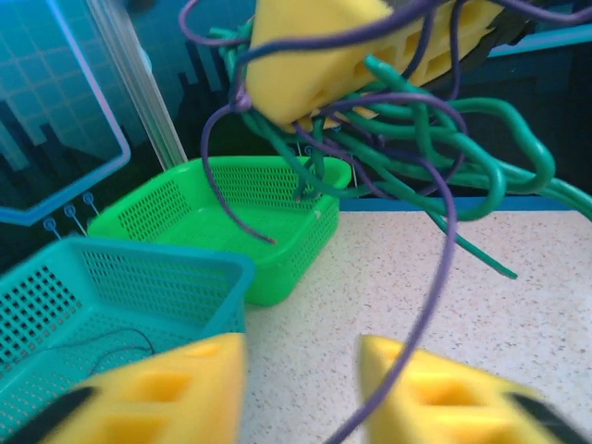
Seen from the camera, the spot at (234, 368) lies at a depth of 8.5 cm.
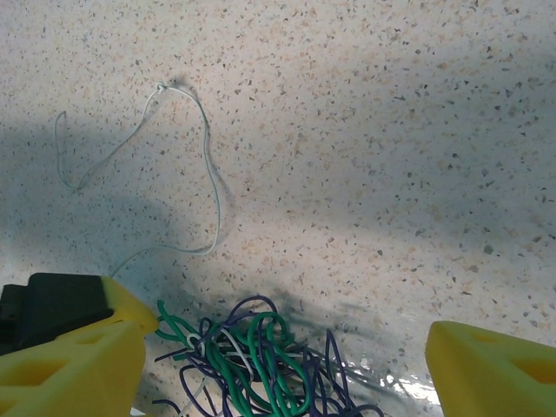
Seen from the camera, the spot at (302, 135) lies at a depth of 18.9 cm.
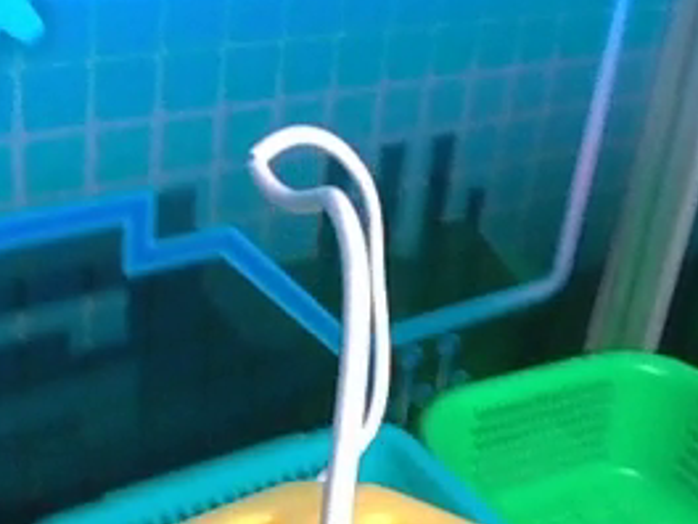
Seen from the camera, the spot at (120, 144) lies at a depth of 52.0 cm.
